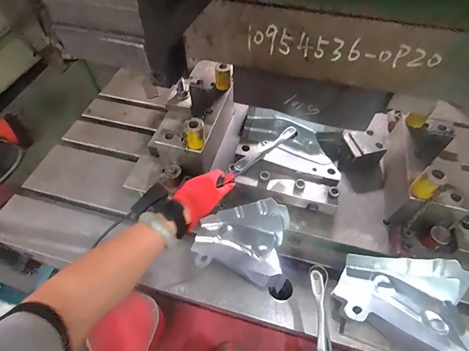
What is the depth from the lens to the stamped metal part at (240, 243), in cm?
58.4
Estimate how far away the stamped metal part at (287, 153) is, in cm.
70.1
